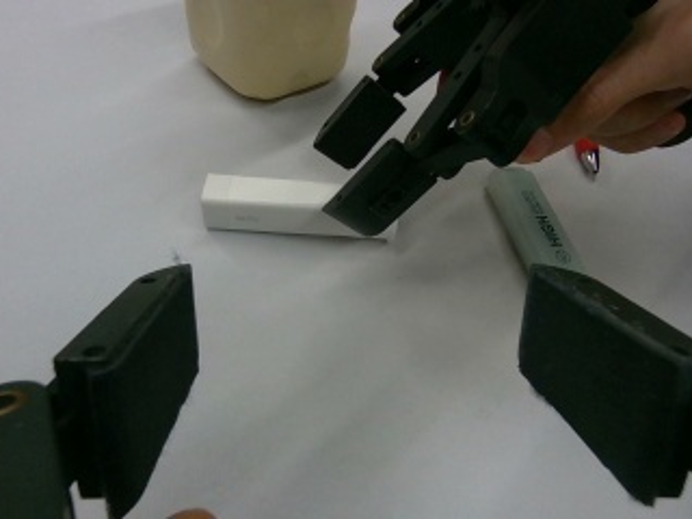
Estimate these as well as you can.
1. For this image, determine the depth of the surface at (251, 251). I need it in cm.
Around 22 centimeters.
2. Compare the surface at (647, 288) with the surface at (386, 442): which one is closer to the camera?
The surface at (386, 442) is nearer the lens.
3. i need the depth for the surface at (236, 76)
I need it in cm.
It's roughly 27 centimeters from the lens.
4. Report the depth value at the surface at (321, 46). I need it in cm.
Estimated at 28 centimeters.
